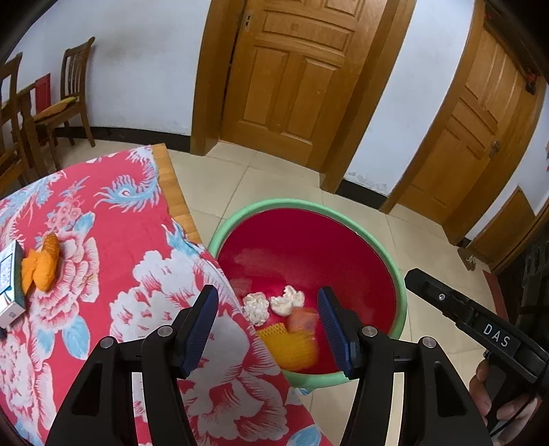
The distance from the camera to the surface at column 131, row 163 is 25 cm.
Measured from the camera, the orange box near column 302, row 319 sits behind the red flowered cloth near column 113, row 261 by 24 cm.
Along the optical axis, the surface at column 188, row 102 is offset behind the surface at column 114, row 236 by 85 cm.
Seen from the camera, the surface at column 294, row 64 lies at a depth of 96 cm.
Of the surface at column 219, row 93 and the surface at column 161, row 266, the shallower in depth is the surface at column 161, row 266.
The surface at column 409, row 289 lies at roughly 14 cm from the camera.
